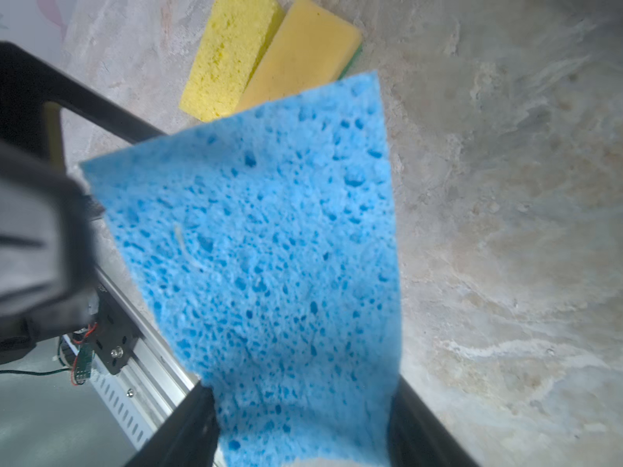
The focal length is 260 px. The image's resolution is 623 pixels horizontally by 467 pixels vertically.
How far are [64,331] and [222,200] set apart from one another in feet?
1.353

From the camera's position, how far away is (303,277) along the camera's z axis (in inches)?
2.80

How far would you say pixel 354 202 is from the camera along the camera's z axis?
6.7cm

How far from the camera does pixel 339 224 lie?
0.068 metres

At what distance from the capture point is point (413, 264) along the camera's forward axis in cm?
21.3

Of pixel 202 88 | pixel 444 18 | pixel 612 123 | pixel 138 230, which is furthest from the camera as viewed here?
pixel 202 88

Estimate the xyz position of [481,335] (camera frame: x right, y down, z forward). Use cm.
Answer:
(12.4, 7.0, 19.7)

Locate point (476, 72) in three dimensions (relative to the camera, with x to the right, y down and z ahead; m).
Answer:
(0.121, -0.112, 0.199)

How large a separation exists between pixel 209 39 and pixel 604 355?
15.77 inches

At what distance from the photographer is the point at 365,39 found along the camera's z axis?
0.744 feet

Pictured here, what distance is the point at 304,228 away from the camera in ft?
0.224

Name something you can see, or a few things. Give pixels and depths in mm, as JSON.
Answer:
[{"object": "blue sponge", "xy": [271, 250], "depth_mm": 69}, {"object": "tan sponge", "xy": [303, 53], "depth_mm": 223}]

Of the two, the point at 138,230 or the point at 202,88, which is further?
the point at 202,88

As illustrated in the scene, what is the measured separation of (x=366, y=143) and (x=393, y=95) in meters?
0.185

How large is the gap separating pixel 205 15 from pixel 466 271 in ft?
1.170

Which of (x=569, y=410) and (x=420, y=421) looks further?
(x=569, y=410)

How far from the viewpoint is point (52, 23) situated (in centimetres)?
40.0

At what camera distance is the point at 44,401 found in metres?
0.392
